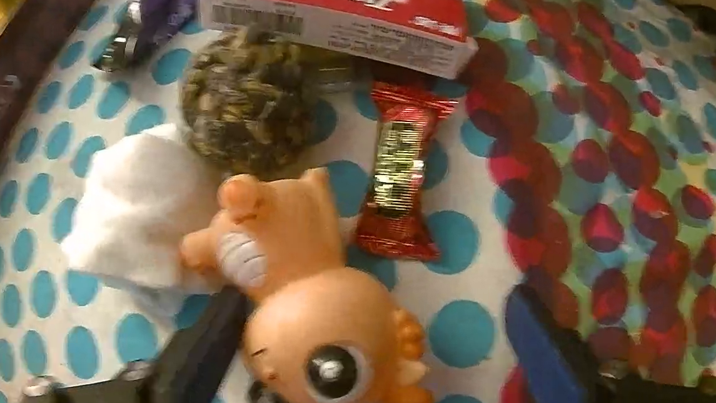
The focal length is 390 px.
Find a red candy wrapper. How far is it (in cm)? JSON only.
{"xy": [399, 174], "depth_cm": 13.1}
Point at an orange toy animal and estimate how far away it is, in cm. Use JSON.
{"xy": [316, 306], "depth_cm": 9.2}
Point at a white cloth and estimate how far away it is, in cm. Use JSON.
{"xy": [140, 214], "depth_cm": 10.2}
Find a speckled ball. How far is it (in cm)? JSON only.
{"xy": [245, 100], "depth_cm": 11.3}
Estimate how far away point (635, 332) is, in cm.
12.5
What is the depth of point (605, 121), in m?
0.161
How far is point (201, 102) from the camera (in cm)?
11.9
